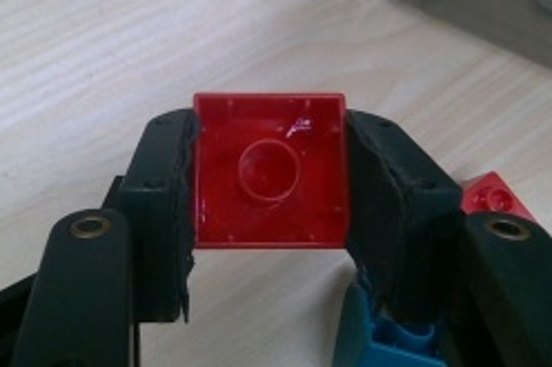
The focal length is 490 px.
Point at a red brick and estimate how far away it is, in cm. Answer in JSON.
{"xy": [268, 170], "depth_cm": 10.3}
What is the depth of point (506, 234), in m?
0.071
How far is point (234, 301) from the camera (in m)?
0.161
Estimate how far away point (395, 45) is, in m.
0.189
